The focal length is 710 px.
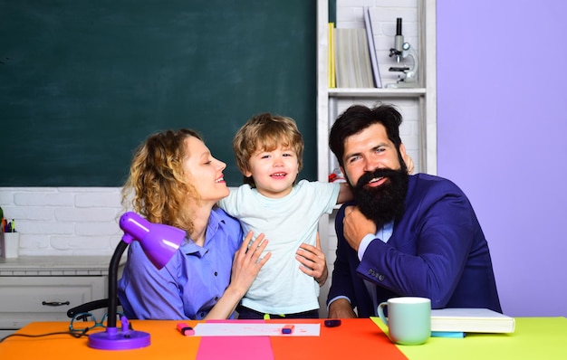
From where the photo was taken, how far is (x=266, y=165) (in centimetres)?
268

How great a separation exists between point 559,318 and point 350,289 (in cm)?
87

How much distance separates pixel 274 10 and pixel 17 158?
161cm

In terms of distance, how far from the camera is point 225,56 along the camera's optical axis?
383 centimetres

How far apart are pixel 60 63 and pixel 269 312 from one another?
204cm

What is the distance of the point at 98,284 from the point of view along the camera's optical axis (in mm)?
3330

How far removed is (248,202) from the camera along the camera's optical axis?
8.86ft

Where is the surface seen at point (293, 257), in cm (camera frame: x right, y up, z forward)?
(4, -29, 264)

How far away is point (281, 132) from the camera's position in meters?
2.71

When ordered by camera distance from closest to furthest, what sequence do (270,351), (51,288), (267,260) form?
(270,351) → (267,260) → (51,288)

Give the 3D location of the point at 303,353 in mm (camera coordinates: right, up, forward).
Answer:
(44, -374, 1522)

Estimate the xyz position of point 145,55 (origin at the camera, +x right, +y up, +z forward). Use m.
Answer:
(-0.75, 0.68, 3.84)

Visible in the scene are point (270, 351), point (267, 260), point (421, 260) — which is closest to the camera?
point (270, 351)

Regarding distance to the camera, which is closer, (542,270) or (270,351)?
(270,351)

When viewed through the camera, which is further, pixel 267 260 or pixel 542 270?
pixel 542 270

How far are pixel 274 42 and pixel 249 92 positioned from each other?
12.2 inches

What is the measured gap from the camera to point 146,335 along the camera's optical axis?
163 centimetres

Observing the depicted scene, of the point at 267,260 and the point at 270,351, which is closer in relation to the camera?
the point at 270,351

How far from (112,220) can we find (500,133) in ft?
7.04

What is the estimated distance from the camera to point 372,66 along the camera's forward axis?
3.61 meters

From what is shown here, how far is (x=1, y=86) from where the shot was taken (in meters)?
3.86

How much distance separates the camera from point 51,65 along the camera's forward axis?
3.85 m

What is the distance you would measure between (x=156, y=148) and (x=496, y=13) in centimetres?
225
